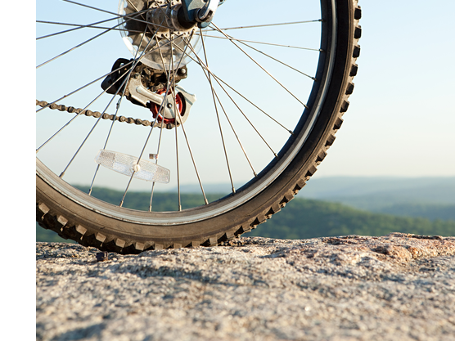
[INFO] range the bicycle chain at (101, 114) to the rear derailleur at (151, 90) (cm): 11.3
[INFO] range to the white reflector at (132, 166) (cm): 75.2
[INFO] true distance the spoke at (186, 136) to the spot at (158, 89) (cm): 8.8
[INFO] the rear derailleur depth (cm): 83.6
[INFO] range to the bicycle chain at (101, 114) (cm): 74.0
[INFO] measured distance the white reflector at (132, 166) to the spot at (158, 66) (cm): 15.8
